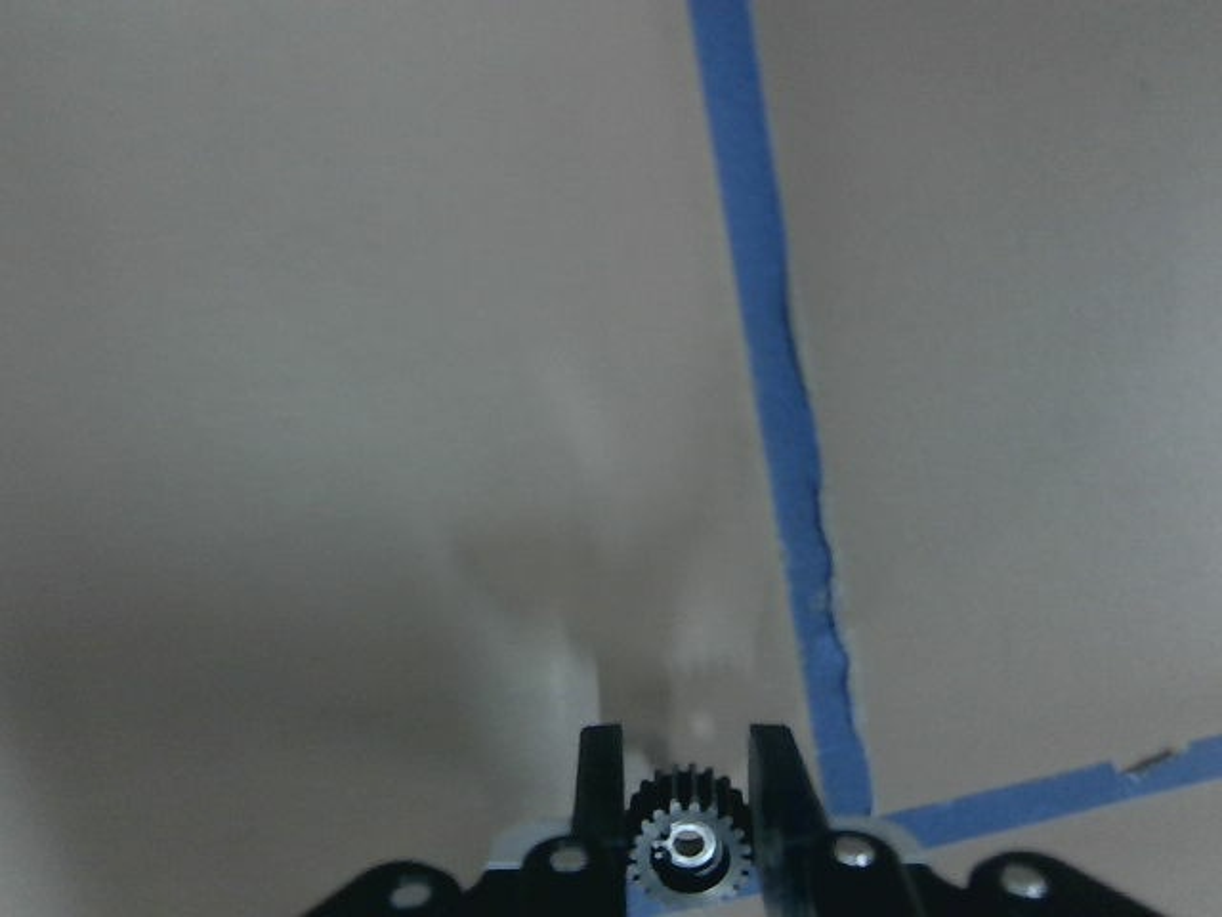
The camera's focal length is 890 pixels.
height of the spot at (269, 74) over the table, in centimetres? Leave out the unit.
0.0

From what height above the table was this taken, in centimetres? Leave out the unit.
15.4

